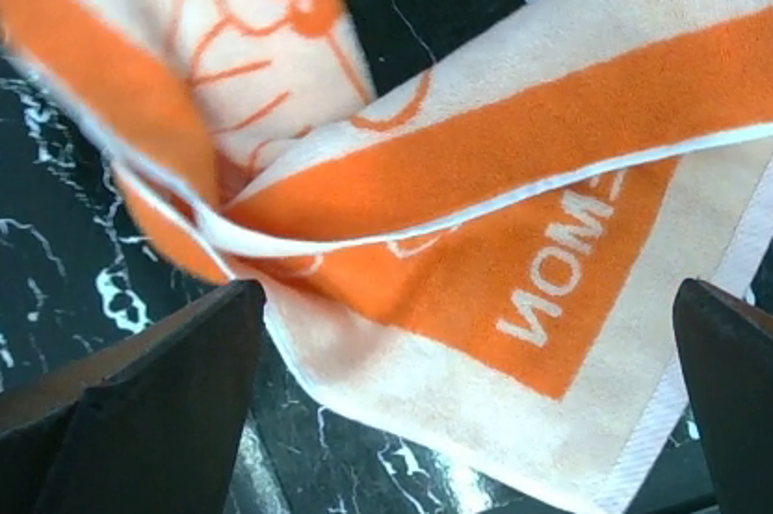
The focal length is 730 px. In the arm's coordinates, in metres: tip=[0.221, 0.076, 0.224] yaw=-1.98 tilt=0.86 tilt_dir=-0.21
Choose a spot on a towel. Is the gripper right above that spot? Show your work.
Towel: pixel (472, 238)
Spot straight below the gripper: (570, 232)
Error right in the image ≈ -0.048 m
Error up in the image ≈ -0.003 m
Image right, in the arm's axes = (cos(yaw), sin(yaw)) = (cos(-1.98), sin(-1.98)) = (-0.398, -0.917)
Image up, in the arm's axes = (-sin(yaw), cos(yaw)) = (0.917, -0.398)
Move = error right · image right + error up · image up = -0.048 · (-0.398, -0.917) + (-0.003) · (0.917, -0.398) = (0.016, 0.045) m
Goal = tip + move = (0.221, 0.076) + (0.016, 0.045) = (0.237, 0.121) m
Length of the move = √(0.016² + 0.045²) = 0.048 m
Lined up (within 0.02 m)? 0.048 ≥ 0.02, so no
